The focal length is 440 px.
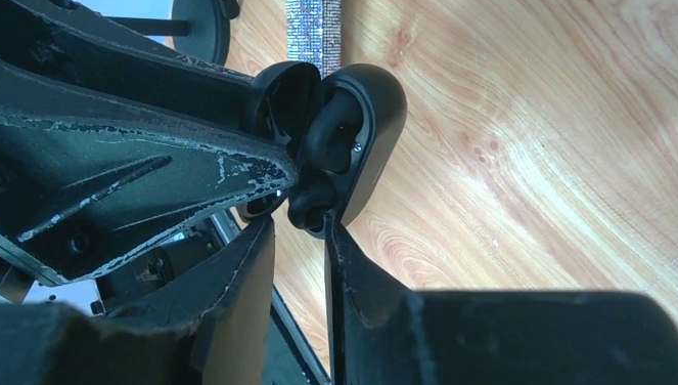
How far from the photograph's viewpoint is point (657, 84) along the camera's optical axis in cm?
19.7

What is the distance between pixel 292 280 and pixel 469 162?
23.5cm

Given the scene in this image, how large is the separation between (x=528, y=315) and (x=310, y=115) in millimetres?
100

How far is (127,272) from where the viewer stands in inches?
17.54

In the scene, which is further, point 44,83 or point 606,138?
point 606,138

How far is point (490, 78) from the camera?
0.251 metres

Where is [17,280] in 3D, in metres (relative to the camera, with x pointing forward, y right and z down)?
(0.127, -0.097, 0.026)

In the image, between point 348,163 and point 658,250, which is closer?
point 348,163

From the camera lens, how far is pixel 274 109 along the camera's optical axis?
0.121 meters

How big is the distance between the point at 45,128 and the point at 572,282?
250 mm

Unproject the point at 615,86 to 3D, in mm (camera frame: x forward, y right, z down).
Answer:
(209, 129, -50)

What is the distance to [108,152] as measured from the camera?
0.115 meters

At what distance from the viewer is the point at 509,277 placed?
0.269m

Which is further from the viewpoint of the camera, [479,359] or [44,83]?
[44,83]

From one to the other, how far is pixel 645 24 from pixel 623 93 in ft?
0.101

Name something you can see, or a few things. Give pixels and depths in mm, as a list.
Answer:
- small black rounded earbud (308, 205): 138 mm

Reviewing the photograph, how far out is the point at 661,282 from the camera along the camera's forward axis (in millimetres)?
213

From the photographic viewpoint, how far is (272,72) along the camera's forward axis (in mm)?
116
